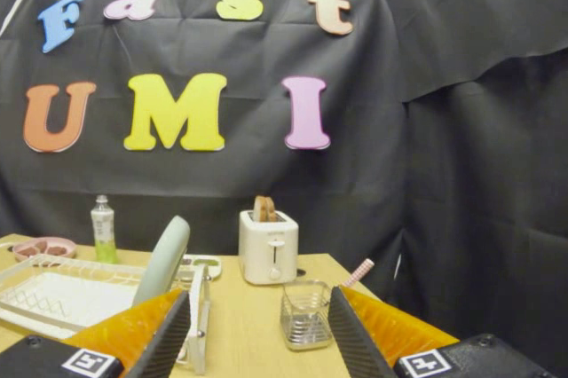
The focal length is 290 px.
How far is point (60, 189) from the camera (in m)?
0.839
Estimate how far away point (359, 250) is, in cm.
105.8
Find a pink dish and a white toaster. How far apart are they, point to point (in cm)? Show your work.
Pink dish: pixel (43, 247), depth: about 65.3 cm
White toaster: pixel (268, 246), depth: about 63.8 cm
Difference in the image plane: about 68.5 cm
Depth difference = 65.3 - 63.8 = 1.5 cm
Distance = sqrt(difference in the image plane^2 + depth difference^2) = sqrt(68.5^2 + 1.5^2) = 68.5 cm
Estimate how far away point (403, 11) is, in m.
0.935
